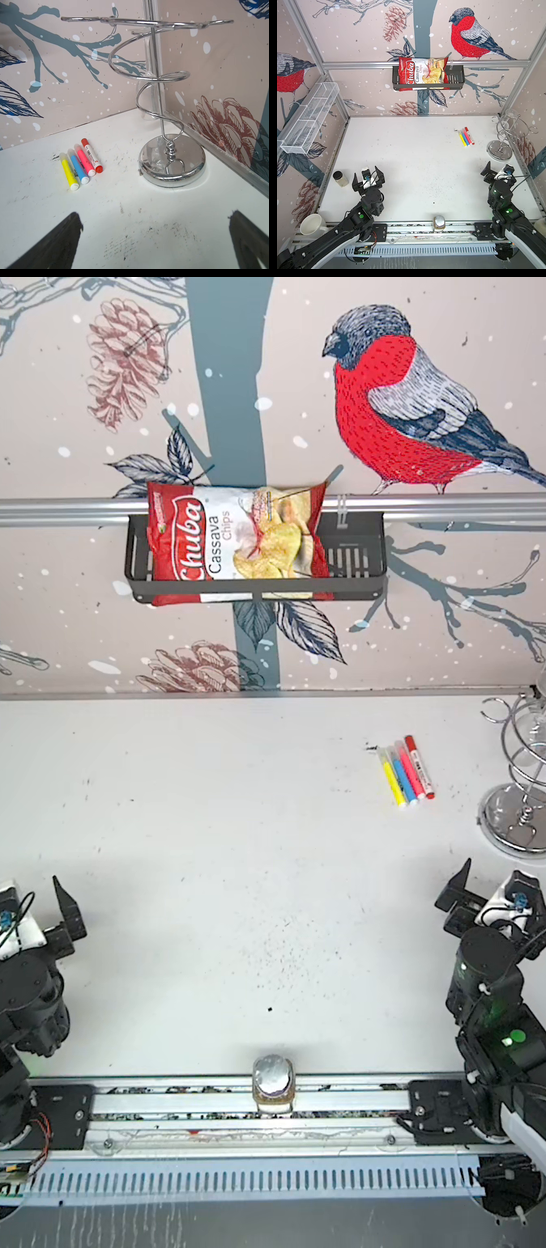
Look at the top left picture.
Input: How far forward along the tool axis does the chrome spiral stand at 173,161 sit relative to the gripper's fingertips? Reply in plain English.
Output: The gripper's remaining advance to be level with the chrome spiral stand at 173,161 is 193mm.
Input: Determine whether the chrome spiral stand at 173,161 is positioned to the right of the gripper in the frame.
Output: yes
